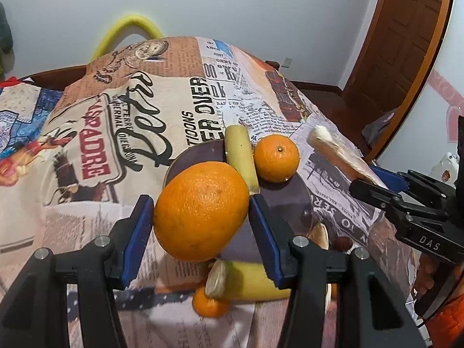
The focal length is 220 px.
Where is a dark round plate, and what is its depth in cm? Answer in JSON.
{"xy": [289, 202], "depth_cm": 26.9}
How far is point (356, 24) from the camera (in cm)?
151.0
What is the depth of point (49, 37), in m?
1.025
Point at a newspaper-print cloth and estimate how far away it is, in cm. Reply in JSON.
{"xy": [149, 100], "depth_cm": 41.8}
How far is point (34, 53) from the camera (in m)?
1.050
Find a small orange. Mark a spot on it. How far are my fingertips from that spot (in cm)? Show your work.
Where the fingertips would meet: at (202, 200), depth ~ 13.1 cm
Small orange: at (275, 154), depth ~ 26.8 cm
Forward = object depth - fingertip depth = 26.8 - 13.1 = 13.7 cm
Right of the fingertips ~ 9.3 cm
Down from the fingertips ~ -2.1 cm
Total distance = sqrt(forward**2 + right**2 + down**2) = sqrt(13.7**2 + 9.3**2 + (-2.1)**2) = 16.7 cm
